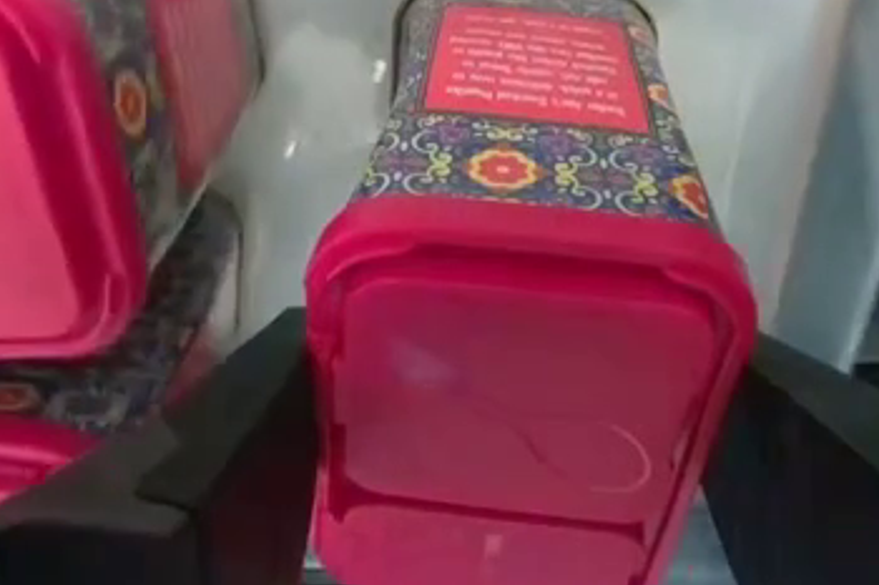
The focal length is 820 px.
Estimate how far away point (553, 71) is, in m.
0.116
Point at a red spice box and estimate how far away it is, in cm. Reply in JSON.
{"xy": [528, 320], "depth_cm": 8.1}
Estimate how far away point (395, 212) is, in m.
0.084
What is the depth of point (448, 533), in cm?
9.7
